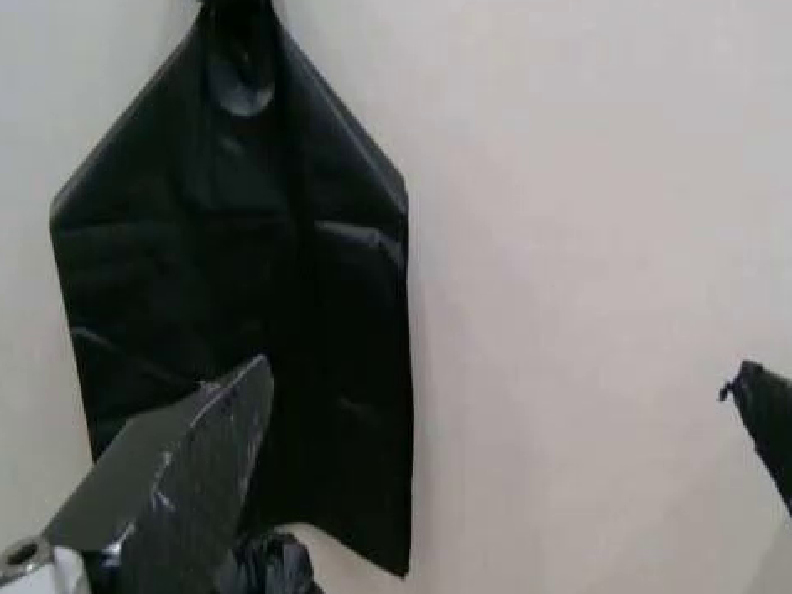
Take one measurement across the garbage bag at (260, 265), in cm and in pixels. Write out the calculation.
Physical size ≈ 27.2 cm
Opposite edges: (60, 270), (407, 263)
Size in the image = √((407 − 60)² + (270 − 263)²) = 347 px
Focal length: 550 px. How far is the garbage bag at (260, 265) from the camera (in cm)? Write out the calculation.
Depth = focal length × physical size ÷ size in the image = 550 × 27.2 ÷ 347 = 43.1 cm
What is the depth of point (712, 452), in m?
0.525
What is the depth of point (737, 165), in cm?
46.8
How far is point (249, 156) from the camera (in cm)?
45.1
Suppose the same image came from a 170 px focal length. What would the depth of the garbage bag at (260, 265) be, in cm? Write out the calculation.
Depth = focal length × physical size ÷ size in the image = 170 × 27.2 ÷ 347 = 13.3 cm
